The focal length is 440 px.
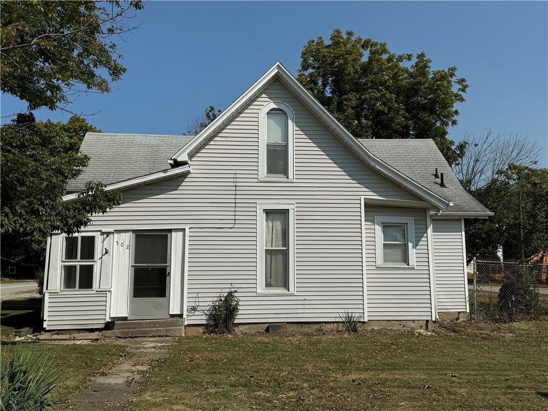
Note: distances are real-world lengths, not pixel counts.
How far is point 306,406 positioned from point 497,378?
358 centimetres

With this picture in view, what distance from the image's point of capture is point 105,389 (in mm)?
6480

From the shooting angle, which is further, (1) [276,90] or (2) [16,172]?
(1) [276,90]

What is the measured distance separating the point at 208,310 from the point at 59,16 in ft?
23.2

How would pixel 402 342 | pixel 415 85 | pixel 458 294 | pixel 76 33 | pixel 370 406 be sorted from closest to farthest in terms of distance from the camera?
pixel 370 406 → pixel 76 33 → pixel 402 342 → pixel 458 294 → pixel 415 85

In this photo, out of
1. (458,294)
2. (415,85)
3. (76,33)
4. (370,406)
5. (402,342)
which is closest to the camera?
(370,406)

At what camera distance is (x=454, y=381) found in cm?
709

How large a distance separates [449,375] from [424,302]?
4436 millimetres

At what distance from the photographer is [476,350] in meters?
9.43

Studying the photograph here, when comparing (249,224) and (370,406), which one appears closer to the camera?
(370,406)

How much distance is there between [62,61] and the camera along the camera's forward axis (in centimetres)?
902

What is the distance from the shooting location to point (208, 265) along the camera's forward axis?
1105 cm

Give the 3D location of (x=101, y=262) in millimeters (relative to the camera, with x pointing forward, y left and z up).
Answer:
(10711, 4145, -1373)

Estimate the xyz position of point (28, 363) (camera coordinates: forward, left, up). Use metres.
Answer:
(5.09, 2.82, -1.81)

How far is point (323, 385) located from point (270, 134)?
675cm

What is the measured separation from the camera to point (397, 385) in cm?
679

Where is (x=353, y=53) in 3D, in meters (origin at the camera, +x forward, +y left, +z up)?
(26.59, -4.75, 9.08)

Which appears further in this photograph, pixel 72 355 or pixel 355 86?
pixel 355 86

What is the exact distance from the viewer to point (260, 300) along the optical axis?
36.2ft

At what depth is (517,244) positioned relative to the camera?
21344 millimetres

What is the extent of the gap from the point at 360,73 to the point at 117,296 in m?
21.1

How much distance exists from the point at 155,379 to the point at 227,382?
1155 millimetres

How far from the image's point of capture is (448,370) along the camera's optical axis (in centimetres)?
775
